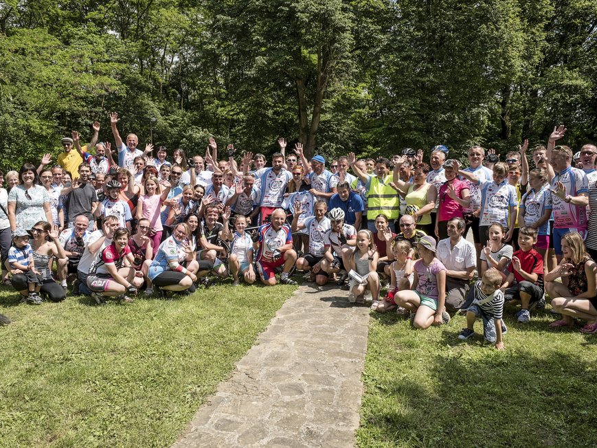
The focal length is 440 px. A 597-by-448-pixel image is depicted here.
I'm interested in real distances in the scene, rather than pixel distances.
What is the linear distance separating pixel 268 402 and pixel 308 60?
17.6 m

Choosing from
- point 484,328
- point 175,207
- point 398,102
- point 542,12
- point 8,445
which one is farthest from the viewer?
point 542,12

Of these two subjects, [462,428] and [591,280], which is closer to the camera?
[462,428]

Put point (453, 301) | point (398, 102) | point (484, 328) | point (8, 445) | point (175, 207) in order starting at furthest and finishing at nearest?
point (398, 102) → point (175, 207) → point (453, 301) → point (484, 328) → point (8, 445)

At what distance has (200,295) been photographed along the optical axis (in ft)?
23.5

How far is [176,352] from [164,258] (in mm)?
2557

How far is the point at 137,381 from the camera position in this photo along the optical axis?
13.9 feet

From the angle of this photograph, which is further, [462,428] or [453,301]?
[453,301]

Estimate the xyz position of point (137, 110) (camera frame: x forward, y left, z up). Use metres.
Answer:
(22.37, 8.11, 5.73)

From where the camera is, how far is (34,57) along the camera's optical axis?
58.5 ft

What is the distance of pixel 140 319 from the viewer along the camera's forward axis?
5.95 meters

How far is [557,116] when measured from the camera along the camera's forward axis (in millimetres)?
22158

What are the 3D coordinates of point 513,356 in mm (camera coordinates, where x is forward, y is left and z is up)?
(4857, -2350, -1446)

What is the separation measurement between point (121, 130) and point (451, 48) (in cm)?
1597

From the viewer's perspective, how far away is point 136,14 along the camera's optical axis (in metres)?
25.7

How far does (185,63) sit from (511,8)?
17.2 meters

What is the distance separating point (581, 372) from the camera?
4.48m

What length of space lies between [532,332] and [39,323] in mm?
6353

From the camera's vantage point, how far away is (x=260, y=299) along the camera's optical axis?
6987mm

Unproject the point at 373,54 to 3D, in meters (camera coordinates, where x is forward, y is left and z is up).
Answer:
(18.95, -3.19, 7.22)

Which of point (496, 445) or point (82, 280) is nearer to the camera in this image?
point (496, 445)

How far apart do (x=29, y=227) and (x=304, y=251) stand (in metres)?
4.83

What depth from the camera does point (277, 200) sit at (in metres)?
8.74
